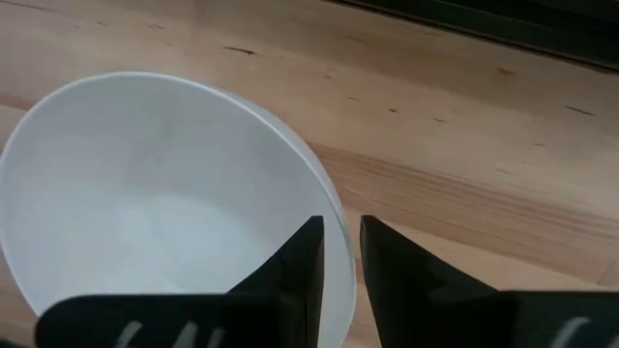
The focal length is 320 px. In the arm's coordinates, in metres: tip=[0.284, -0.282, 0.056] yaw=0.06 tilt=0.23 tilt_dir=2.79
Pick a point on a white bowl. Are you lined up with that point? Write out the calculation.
White bowl: pixel (164, 184)
Going straight down, the gripper lands at: (360, 177)
Offset right in the picture: about -0.117 m
Offset up in the picture: about -0.009 m
Picture right, in the arm's axes = (cos(yaw), sin(yaw)) = (cos(0.06), sin(0.06)) = (0.998, 0.060)
Picture up, in the arm's axes = (-sin(yaw), cos(yaw)) = (-0.060, 0.998)
Move = offset right * picture right + offset up * picture up = -0.117 * (0.998, 0.060) + (-0.009) * (-0.060, 0.998) = (-0.116, -0.016) m
Target = tip + move = (0.284, -0.282) + (-0.116, -0.016) = (0.168, -0.298) m
Length of the move = sqrt((-0.116)^2 + (-0.016)^2) = 0.117 m
Lined up (within 0.02 m)? 0.117 >= 0.02, so no
